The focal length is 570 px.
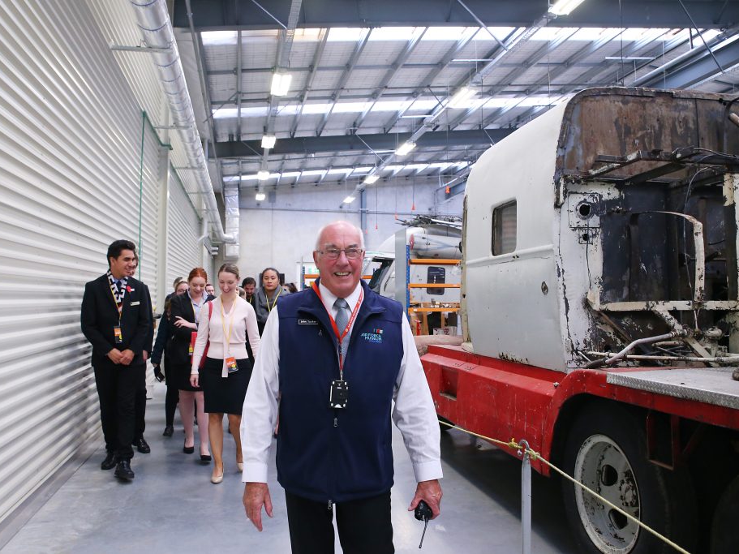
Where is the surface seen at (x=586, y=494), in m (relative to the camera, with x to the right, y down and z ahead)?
(1.33, 1.34, 3.49)

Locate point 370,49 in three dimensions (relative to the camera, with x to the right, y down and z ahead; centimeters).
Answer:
(1, -459, 1144)

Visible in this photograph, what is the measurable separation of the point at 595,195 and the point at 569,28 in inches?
352

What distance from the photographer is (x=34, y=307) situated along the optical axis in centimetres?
441

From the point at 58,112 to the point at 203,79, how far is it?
7091mm

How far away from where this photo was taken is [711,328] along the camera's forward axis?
366 centimetres

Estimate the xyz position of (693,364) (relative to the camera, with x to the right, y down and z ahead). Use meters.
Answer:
(1.98, 0.54, 3.49)

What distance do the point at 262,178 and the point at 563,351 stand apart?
16.8m

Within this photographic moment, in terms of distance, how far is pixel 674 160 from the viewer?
326cm

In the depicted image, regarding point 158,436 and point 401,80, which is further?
point 401,80

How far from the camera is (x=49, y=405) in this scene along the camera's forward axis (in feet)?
15.5

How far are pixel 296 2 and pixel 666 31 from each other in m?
8.23

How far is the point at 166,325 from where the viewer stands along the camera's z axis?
6.47 m

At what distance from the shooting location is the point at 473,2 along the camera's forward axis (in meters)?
9.52

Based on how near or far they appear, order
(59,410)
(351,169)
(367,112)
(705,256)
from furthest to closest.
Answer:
1. (351,169)
2. (367,112)
3. (59,410)
4. (705,256)

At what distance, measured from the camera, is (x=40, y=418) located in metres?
4.51

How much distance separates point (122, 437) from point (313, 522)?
3.43 metres

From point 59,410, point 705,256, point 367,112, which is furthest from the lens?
point 367,112

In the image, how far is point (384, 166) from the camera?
19754 mm

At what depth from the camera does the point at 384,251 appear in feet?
43.9

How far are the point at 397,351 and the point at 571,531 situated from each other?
236 centimetres

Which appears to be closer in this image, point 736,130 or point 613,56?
point 736,130

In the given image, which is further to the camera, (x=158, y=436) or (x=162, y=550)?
(x=158, y=436)
